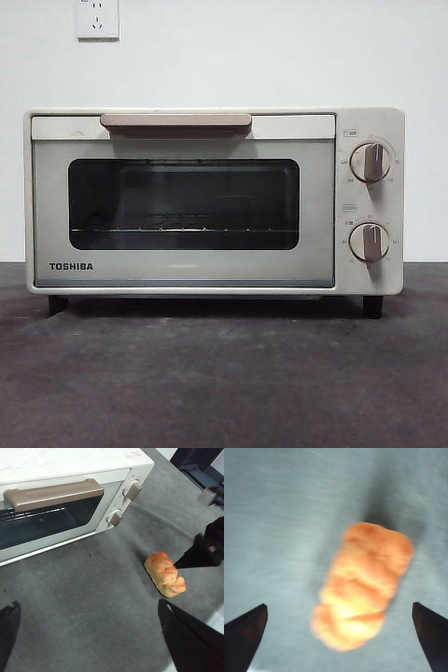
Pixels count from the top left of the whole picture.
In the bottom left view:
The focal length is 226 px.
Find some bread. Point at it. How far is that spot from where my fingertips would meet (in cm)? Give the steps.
Where the fingertips would meet: pixel (92, 606), depth ≈ 12.3 cm
Bread: pixel (165, 574), depth ≈ 48.9 cm
Ahead = object depth - fingertip depth = 48.9 - 12.3 = 36.6 cm
Right of the fingertips ≈ 16.1 cm
Down from the fingertips ≈ 1.8 cm
Straight-line distance = √(ahead² + right² + down²) = √(36.6² + 16.1² + 1.8²) = 40.0 cm
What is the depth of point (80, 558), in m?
0.482
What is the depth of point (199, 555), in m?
0.430
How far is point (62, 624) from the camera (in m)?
0.383
